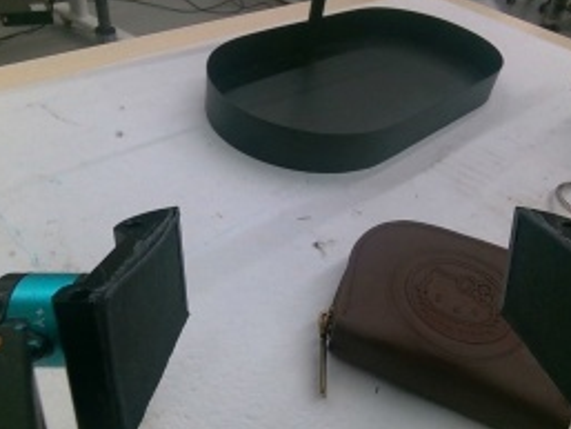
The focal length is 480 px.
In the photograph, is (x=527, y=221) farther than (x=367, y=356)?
No

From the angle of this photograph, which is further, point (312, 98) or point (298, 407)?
point (312, 98)

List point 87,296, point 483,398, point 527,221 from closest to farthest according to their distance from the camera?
point 87,296 → point 527,221 → point 483,398

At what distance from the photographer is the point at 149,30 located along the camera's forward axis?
6.592 feet

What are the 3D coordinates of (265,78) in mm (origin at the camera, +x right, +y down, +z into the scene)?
(-16, -112, 404)

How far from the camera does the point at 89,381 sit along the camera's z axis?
72 millimetres

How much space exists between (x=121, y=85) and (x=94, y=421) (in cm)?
34.0

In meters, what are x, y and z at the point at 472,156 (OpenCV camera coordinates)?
(0.139, -0.043, 0.356)

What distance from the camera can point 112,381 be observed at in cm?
7.2

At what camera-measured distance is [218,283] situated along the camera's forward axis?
23.9 cm

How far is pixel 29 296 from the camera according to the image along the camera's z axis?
0.255 ft

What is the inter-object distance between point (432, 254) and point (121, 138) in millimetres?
211

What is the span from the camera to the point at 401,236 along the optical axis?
239 mm

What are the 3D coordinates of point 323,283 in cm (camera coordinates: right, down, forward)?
(2.0, 3.5, 24.6)

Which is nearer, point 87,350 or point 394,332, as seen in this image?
point 87,350

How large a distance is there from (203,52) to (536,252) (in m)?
0.39

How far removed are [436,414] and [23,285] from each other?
0.576ft

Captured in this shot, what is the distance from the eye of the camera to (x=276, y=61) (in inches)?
16.55

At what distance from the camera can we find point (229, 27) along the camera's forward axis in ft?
1.65

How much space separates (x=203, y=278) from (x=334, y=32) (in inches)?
12.20

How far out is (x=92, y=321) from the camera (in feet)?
0.23

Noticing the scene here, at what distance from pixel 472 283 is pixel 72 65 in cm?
34.6

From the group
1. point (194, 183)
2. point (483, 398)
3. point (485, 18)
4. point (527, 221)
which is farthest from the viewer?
point (485, 18)
